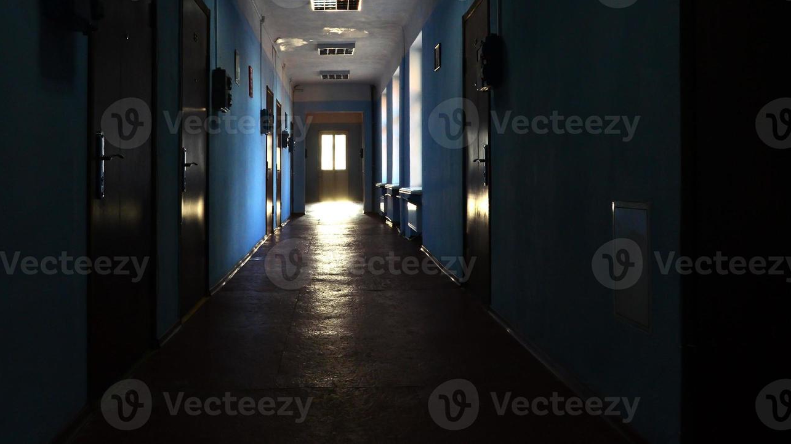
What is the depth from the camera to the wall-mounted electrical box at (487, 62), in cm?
388.1
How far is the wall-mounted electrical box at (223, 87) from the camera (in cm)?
499.2
